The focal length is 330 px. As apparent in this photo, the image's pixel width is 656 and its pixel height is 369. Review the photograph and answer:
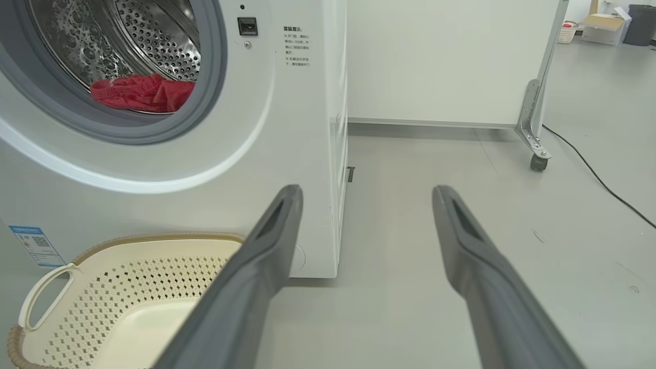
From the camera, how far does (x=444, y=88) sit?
3.209 ft

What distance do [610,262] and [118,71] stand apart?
109.1cm

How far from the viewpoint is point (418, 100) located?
1011 millimetres

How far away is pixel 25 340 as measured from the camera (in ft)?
1.34

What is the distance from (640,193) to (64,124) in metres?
1.27

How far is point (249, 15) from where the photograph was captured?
36.9cm

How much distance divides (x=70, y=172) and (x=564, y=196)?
105.6 cm

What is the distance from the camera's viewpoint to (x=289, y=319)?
570mm

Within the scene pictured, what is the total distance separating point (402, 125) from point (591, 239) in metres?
0.66

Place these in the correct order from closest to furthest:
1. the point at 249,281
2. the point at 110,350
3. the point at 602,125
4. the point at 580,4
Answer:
the point at 249,281, the point at 110,350, the point at 602,125, the point at 580,4

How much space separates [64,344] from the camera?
18.55 inches

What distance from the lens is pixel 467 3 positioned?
824 millimetres

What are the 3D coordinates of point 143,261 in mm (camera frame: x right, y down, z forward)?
(-296, 124, 562)

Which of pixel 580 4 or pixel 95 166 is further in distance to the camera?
pixel 580 4

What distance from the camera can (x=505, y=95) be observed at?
38.10 inches

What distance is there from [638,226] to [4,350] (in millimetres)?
1275

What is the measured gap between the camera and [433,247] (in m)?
0.69

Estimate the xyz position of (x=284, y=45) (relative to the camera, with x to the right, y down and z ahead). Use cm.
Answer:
(-4.8, -15.6, 36.7)

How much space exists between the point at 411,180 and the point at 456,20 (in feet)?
1.49

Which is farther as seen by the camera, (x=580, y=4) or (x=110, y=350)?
(x=580, y=4)

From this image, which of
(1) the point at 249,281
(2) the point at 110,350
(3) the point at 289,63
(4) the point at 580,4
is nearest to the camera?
(1) the point at 249,281

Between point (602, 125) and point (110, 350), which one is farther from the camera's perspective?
point (602, 125)

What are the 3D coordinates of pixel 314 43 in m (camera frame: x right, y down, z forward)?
(-0.016, -0.157, 0.364)
